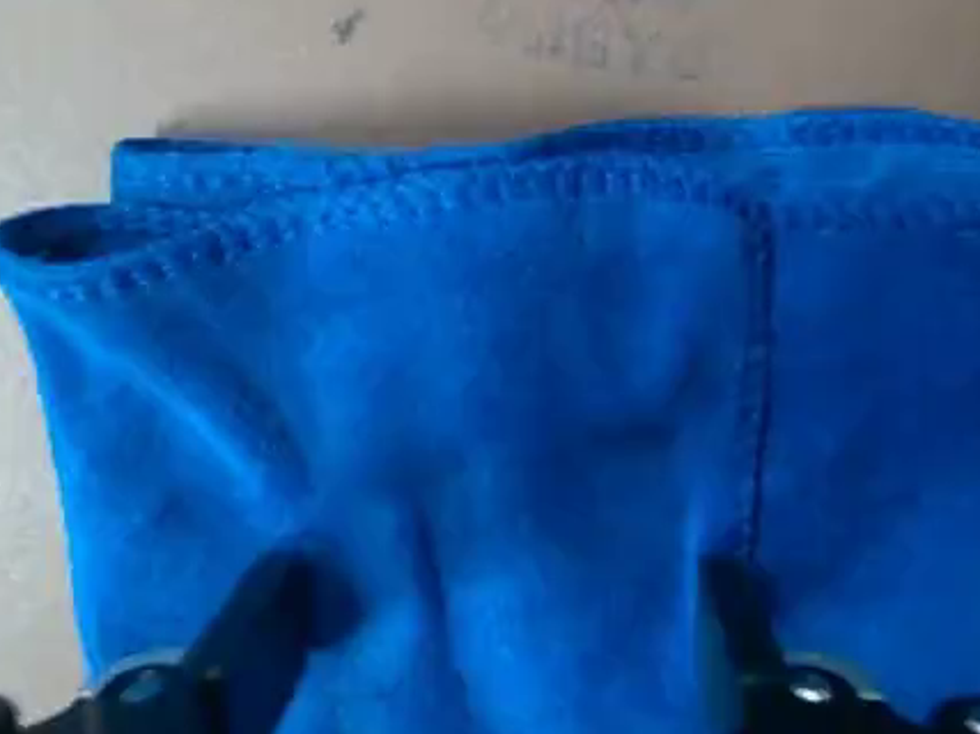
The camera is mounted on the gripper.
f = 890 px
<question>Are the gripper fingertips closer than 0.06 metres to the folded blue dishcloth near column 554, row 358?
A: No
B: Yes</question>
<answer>B: Yes</answer>
